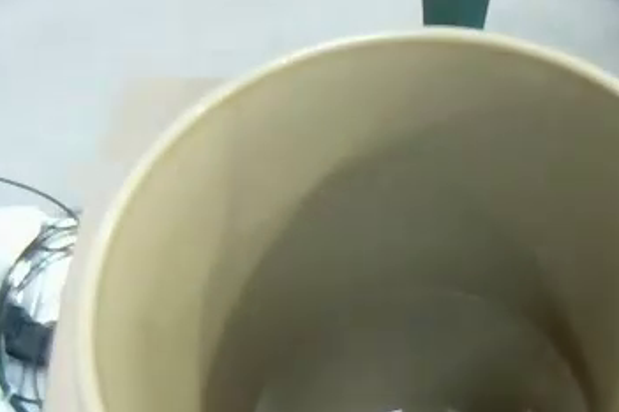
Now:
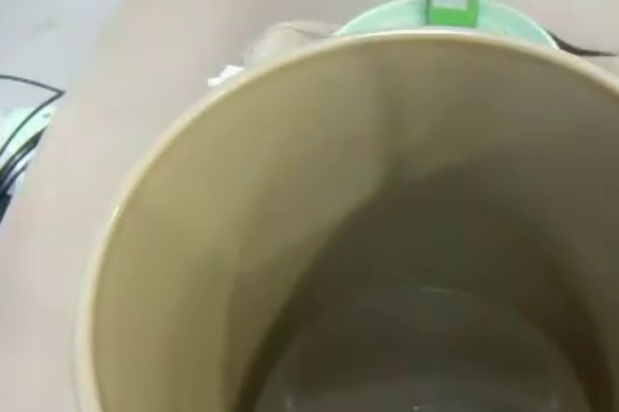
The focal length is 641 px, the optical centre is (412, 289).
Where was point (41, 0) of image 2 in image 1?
out of view
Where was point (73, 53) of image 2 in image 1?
out of view
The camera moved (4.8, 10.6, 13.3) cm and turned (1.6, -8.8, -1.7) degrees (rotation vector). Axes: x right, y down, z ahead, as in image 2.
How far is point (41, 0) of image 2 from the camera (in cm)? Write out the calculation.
Match in image 1: out of view, so can't triangulate
Depth ≈ 189.6 cm
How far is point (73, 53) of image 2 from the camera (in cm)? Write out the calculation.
Match in image 1: out of view, so can't triangulate
Depth ≈ 171.3 cm
